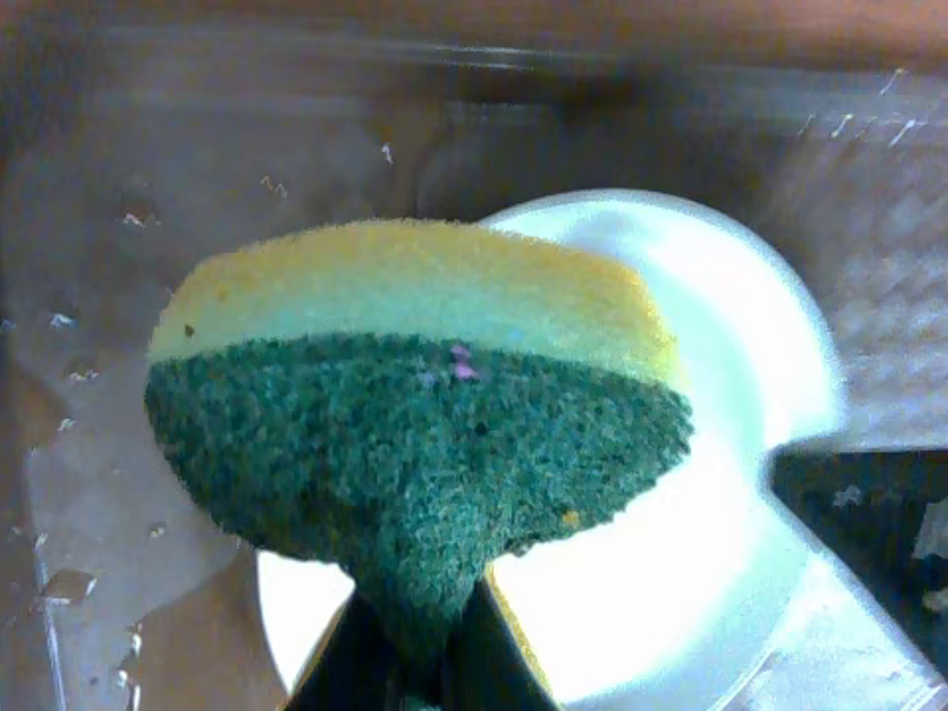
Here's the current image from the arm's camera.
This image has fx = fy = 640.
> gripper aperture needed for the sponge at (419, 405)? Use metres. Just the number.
0.053
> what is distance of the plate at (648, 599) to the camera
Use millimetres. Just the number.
227
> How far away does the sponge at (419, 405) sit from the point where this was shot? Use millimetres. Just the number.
67
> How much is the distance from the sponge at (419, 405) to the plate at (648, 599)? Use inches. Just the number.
7.7
